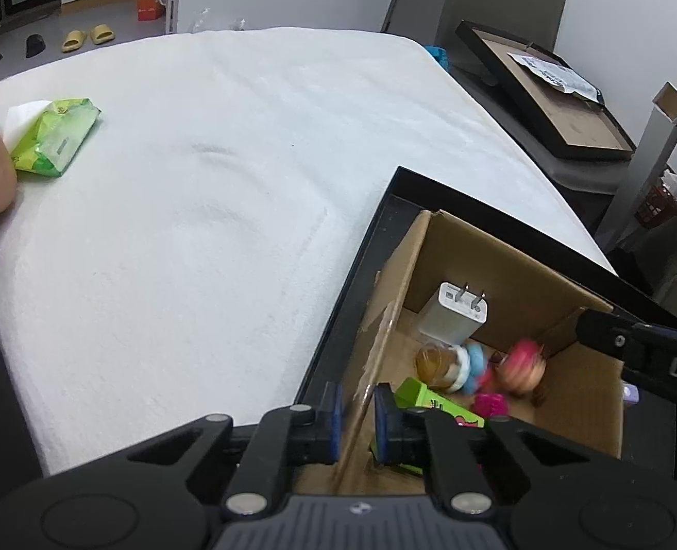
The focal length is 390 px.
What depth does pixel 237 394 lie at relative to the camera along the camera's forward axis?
23.0 centimetres

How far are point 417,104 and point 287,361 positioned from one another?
404 millimetres

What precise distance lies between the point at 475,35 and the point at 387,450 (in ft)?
2.481

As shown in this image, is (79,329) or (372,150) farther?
(372,150)

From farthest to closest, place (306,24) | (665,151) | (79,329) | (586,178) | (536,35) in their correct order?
(306,24) > (536,35) > (586,178) > (665,151) > (79,329)

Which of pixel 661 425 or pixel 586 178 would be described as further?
pixel 586 178

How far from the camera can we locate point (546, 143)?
55.0cm

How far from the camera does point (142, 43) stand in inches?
18.57

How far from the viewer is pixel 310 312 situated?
273mm

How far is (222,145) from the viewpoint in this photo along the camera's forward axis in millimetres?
358

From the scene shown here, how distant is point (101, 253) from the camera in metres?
0.266

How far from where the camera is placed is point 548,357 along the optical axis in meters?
0.260

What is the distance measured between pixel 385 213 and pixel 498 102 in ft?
1.537

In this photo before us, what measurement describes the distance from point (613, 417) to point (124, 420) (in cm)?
29.9

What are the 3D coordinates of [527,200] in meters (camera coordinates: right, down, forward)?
(0.225, -0.093, 0.413)

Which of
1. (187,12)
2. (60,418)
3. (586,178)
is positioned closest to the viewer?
(60,418)

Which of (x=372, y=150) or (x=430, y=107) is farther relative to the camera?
(x=430, y=107)

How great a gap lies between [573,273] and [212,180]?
14.54 inches

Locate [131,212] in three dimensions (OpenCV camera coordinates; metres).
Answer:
(-0.178, -0.056, 0.293)

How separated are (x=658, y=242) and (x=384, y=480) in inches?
35.45

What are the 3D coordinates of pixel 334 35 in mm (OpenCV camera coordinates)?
(-12, -421, 577)

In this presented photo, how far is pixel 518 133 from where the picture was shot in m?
0.570

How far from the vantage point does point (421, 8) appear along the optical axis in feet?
3.986
